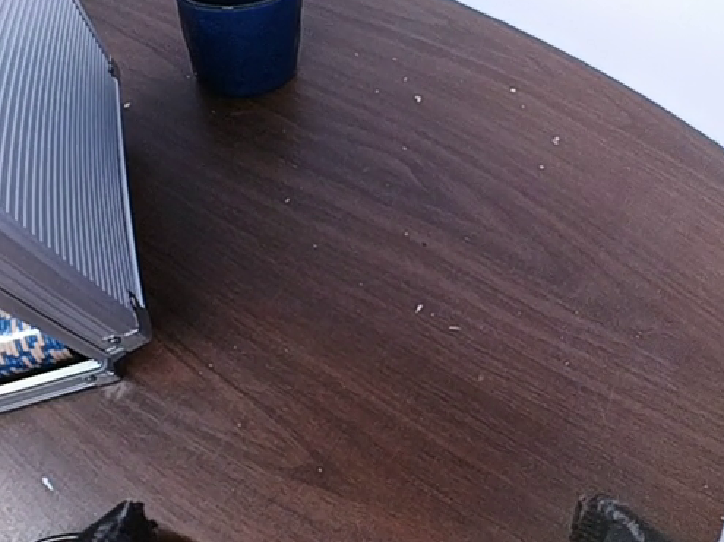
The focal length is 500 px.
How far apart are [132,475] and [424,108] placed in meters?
0.312

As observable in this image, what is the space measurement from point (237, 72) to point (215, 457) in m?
0.250

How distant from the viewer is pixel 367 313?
27.8cm

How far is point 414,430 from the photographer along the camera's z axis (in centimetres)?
25.0

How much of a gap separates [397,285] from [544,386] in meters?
0.104

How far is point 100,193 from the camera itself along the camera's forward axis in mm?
213

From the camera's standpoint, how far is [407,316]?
280 millimetres

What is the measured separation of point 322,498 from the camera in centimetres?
22.9

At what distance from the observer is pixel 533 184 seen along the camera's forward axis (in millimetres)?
333

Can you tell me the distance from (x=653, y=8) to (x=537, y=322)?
1.002 feet

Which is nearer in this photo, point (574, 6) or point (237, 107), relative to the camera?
point (237, 107)

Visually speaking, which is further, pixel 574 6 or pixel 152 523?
pixel 574 6

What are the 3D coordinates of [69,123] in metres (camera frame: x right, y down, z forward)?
(-0.134, -0.068, 0.193)

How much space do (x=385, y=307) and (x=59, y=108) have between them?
20.0 cm

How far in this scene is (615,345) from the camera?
0.281 meters

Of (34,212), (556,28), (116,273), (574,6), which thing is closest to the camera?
(34,212)

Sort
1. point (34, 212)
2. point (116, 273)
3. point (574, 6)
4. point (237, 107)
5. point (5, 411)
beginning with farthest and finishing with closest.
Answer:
point (574, 6), point (237, 107), point (5, 411), point (116, 273), point (34, 212)

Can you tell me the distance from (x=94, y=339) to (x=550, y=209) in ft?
0.949

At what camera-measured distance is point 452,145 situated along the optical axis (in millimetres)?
343

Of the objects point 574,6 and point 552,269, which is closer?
point 552,269

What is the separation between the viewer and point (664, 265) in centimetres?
31.4

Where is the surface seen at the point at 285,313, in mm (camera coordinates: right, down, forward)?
(-42, 24, 274)

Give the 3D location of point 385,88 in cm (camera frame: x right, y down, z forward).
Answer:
(1.8, -14.1, 36.5)
